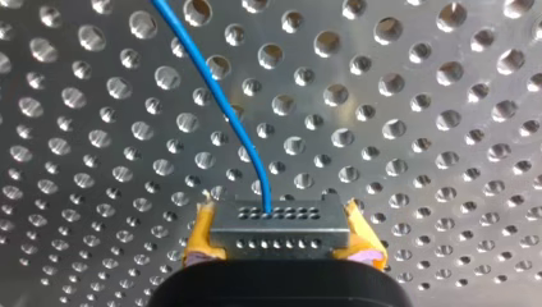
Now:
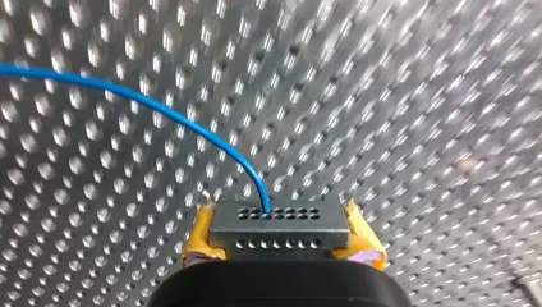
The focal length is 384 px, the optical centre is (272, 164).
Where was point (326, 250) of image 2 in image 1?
moved
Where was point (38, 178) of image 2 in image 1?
out of view
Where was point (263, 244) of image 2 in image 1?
moved
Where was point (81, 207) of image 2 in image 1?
out of view
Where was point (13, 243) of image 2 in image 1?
out of view
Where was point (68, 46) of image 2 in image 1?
out of view
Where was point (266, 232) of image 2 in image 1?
moved
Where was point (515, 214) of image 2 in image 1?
out of view
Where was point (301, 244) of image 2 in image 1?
moved
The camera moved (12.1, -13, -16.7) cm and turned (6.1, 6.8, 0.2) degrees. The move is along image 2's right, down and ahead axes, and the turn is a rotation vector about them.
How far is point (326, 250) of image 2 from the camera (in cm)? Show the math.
In image 1: it moved, so can't triangulate
Estimated depth ≈ 11.5 cm
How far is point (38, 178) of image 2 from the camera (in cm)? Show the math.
In image 1: out of view, so can't triangulate
Estimated depth ≈ 24.1 cm
